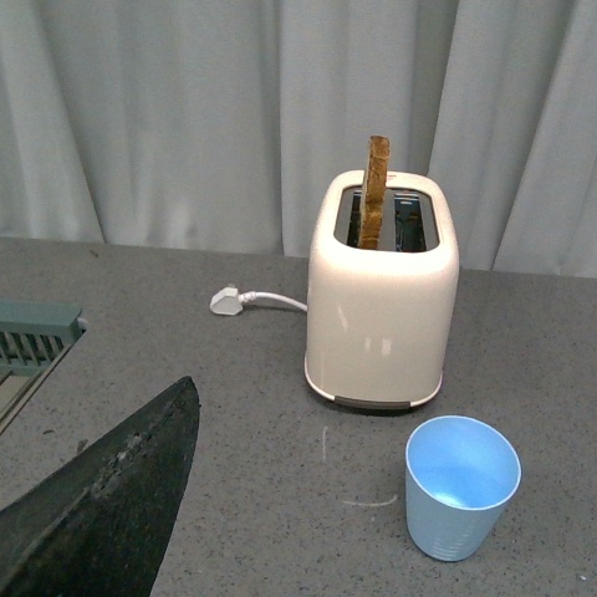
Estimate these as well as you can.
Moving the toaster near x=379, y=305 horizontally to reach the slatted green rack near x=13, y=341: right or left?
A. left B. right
A

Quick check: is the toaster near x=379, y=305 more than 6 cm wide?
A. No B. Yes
B

